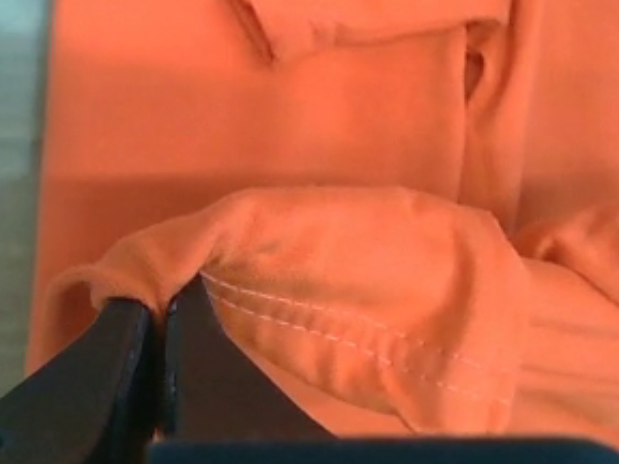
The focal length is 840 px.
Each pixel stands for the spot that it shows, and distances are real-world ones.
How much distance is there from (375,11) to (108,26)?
2.79 inches

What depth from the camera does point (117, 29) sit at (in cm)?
20.4

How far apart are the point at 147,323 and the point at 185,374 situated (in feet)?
0.070

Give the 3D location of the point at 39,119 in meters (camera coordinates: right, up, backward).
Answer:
(-0.068, 0.028, -0.205)

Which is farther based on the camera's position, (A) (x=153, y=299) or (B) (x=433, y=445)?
(A) (x=153, y=299)

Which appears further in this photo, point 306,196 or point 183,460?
point 306,196

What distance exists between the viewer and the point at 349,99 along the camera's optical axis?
234 millimetres

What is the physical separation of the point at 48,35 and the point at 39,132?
24mm

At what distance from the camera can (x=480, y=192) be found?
25.3 centimetres

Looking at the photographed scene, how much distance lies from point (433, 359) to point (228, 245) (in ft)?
0.176

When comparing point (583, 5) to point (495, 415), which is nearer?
point (495, 415)

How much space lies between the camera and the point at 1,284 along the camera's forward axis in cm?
20.8

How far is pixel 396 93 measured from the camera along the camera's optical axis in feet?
0.783

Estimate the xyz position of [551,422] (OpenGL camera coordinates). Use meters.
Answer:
(0.062, -0.049, -0.232)

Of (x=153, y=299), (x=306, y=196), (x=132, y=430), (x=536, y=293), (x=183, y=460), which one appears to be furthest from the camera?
(x=536, y=293)

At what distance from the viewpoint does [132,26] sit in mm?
206

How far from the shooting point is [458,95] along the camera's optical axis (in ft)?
0.803

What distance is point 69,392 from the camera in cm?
8.7

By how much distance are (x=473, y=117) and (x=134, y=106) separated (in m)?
0.101

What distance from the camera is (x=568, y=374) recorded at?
212mm

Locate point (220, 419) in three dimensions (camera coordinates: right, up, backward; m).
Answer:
(-0.009, -0.018, -0.081)

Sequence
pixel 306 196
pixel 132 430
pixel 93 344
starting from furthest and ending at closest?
1. pixel 306 196
2. pixel 93 344
3. pixel 132 430

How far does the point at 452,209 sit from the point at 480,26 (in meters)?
0.080
